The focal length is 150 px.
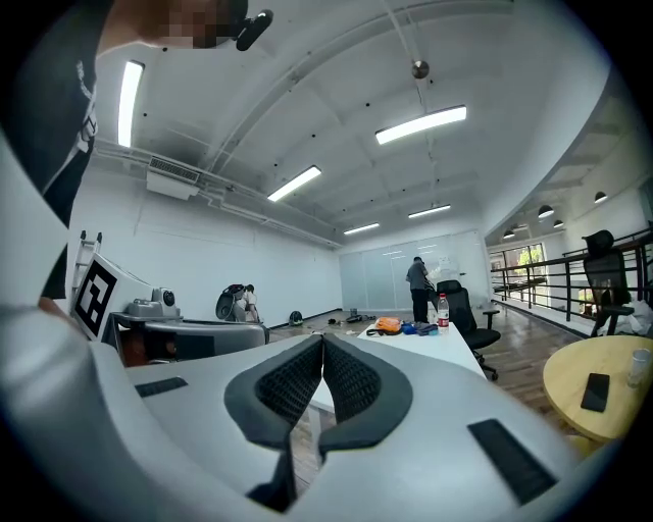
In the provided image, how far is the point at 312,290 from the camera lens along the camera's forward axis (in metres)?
5.506

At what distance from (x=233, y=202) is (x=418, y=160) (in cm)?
463.9

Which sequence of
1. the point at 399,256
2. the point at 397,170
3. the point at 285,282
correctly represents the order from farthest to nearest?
the point at 399,256
the point at 285,282
the point at 397,170

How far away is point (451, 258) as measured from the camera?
4.377m

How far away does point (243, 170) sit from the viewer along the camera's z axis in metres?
3.098

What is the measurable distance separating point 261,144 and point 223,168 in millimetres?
1147

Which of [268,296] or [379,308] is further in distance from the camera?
[379,308]

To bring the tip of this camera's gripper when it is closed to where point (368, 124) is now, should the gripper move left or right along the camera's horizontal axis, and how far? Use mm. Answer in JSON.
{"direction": "right", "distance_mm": 853}

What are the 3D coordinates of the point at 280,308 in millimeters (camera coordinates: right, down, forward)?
(-1269, 1486, 4316)

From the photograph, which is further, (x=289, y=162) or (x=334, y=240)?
(x=334, y=240)

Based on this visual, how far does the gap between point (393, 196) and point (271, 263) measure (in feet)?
14.759

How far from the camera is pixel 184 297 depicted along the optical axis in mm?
2456

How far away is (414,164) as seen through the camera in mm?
3289

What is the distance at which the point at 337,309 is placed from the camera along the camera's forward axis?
6.505m

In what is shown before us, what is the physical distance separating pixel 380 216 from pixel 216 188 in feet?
18.285

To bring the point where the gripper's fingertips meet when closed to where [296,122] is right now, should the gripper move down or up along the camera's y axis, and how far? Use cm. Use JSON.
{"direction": "up", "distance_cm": 242.3}

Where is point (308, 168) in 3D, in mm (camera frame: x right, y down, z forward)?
(-237, -1448, 2289)

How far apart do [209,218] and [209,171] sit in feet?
3.595

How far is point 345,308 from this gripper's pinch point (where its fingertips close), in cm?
685.4

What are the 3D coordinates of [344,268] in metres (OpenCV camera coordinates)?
(0.939, 0.480, 6.818)

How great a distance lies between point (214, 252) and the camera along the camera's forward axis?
3111 millimetres

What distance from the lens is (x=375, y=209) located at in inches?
203.47

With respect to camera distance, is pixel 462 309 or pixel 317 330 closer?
pixel 462 309

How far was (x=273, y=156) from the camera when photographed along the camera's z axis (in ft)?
9.418

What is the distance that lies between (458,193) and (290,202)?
227.52 inches

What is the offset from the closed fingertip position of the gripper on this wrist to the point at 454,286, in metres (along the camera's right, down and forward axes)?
(1.739, 0.332, 1.549)

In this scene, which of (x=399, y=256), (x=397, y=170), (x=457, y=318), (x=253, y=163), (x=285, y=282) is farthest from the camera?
(x=399, y=256)
